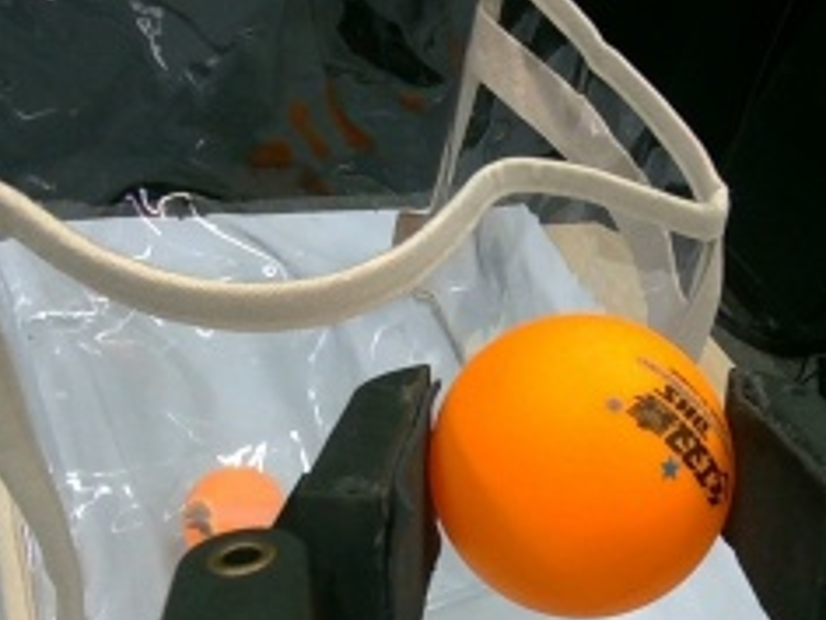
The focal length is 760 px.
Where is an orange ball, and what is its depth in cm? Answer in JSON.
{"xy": [236, 499], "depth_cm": 29.5}
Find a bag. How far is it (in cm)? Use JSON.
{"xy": [236, 183], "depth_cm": 42.4}
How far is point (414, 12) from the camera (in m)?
0.362
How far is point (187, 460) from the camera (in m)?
0.341
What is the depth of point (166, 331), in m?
0.383
